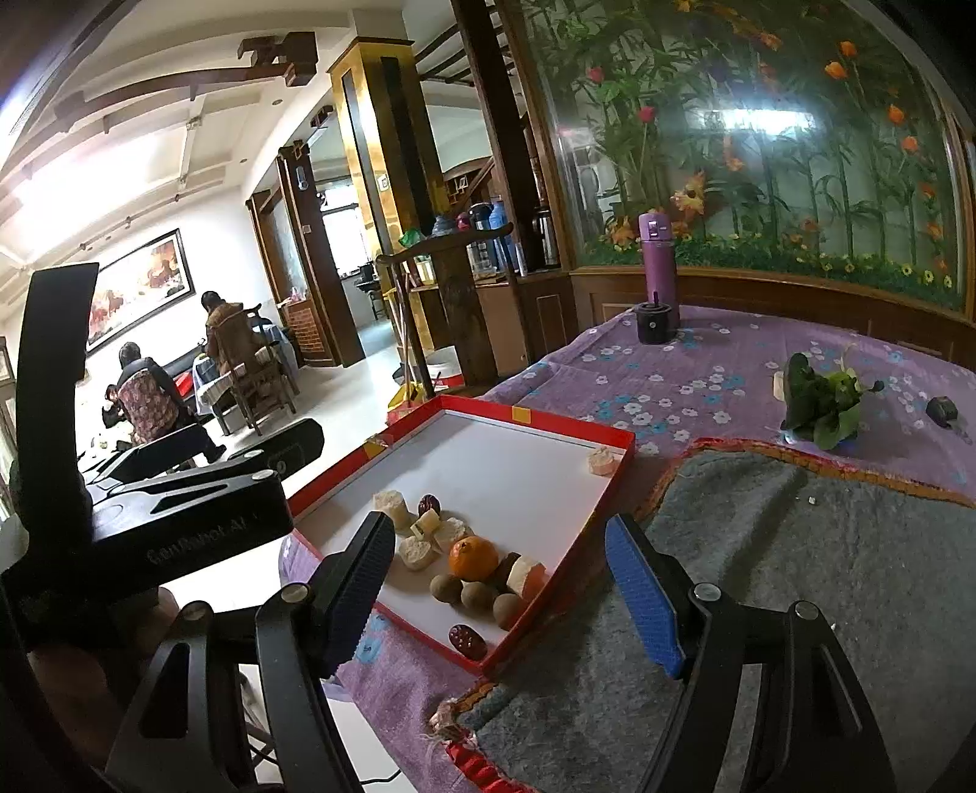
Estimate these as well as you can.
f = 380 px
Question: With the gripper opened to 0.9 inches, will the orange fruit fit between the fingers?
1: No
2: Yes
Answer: 1

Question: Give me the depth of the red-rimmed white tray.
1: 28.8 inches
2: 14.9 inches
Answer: 2

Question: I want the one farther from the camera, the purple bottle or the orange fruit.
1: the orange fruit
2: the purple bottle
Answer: 2

